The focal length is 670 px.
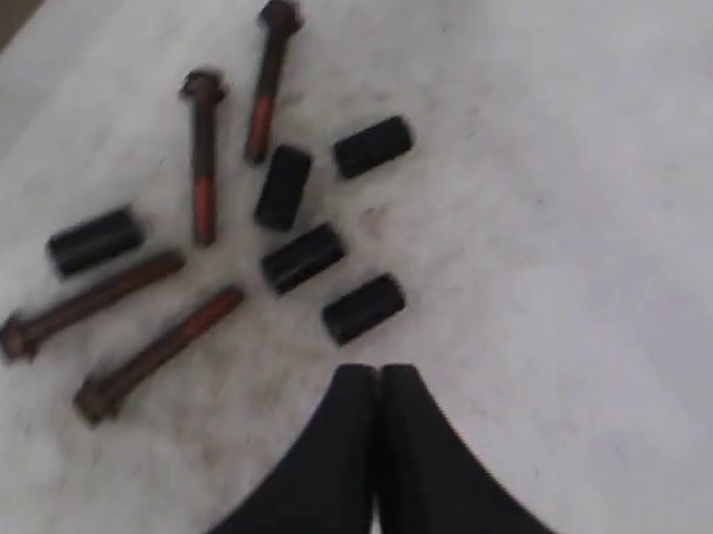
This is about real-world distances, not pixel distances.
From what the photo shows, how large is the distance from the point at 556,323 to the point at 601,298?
1.01 inches

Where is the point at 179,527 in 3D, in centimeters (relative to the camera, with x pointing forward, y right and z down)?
(27.3, -6.9, 10.2)

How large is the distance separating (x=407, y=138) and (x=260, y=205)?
2.90 inches

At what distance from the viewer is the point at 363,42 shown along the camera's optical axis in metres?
0.317

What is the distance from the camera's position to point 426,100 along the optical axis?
317 mm

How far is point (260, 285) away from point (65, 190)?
92 mm

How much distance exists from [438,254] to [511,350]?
0.054m

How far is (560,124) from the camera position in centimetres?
32.6

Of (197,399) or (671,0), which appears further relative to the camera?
(671,0)

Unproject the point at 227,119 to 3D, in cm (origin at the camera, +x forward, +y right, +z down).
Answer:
(30.2, -5.9, -6.7)

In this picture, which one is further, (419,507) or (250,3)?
(250,3)

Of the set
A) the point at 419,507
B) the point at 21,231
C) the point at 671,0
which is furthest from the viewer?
the point at 671,0

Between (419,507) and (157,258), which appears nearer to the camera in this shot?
(419,507)

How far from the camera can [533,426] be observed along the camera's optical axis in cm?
30.0

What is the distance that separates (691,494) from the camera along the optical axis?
0.999ft

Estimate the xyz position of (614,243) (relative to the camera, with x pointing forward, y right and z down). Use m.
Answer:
(0.320, 0.123, -0.011)

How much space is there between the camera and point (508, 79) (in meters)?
0.326

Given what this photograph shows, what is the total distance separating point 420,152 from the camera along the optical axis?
0.313 meters

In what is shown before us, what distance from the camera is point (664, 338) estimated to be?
31.5 centimetres

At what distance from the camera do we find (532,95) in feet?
1.070

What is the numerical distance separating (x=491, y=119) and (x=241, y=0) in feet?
0.433

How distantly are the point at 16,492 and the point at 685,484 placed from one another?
0.914 feet

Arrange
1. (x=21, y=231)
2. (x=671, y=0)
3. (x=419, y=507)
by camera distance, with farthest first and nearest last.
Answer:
(x=671, y=0), (x=21, y=231), (x=419, y=507)
